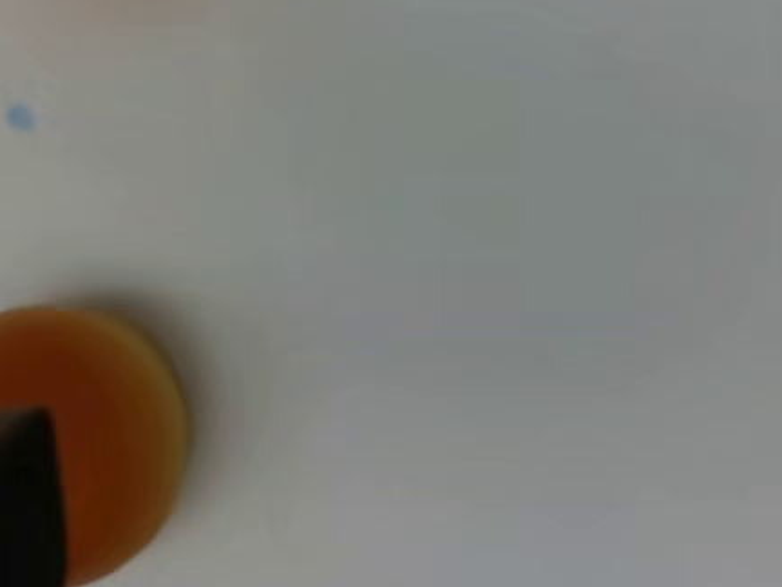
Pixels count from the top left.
How far forward is the red-orange fruit @ (102, 439), measured from the fingertips along where the gripper points? Round it.
about 0.09 metres
left or right to line up w/ the red-orange fruit @ (102, 439)?
left
